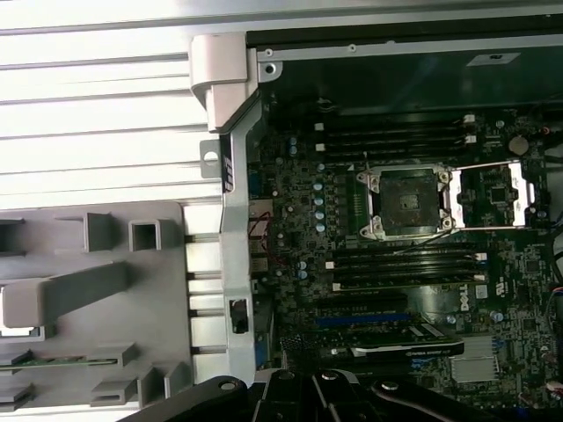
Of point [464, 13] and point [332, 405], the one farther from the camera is point [464, 13].
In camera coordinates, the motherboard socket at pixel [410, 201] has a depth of 35.0 cm.
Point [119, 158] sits 37.7 cm from the camera.
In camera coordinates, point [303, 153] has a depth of 35.4 cm.
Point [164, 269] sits 36.8 cm from the camera.
